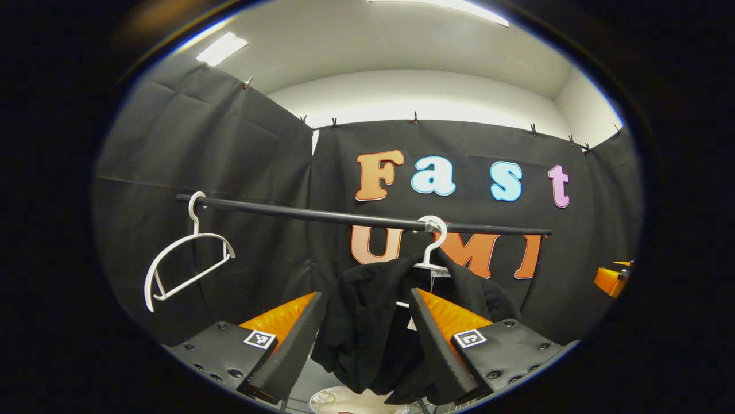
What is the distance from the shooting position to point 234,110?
548mm

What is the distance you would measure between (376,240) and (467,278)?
70.4 centimetres

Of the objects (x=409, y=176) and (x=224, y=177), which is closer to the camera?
(x=224, y=177)

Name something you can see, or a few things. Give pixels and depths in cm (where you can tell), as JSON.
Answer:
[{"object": "white hanger", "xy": [432, 247]}, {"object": "rail", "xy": [321, 215], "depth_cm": 27.1}]

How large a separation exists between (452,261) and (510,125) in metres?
1.145

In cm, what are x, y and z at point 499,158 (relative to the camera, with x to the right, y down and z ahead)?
(70.6, -30.4, 75.4)

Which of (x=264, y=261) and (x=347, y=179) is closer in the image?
(x=264, y=261)

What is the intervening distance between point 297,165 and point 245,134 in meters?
0.403

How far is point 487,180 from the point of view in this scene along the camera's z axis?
75.1cm

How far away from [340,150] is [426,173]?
557 mm

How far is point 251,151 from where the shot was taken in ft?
2.229

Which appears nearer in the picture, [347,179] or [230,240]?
[230,240]

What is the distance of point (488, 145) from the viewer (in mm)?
783

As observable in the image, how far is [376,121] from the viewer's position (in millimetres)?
1065

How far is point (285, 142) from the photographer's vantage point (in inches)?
35.73

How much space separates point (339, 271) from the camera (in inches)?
40.24

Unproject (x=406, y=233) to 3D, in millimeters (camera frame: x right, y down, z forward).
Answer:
(190, 129, 855)

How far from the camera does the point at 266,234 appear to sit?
756mm
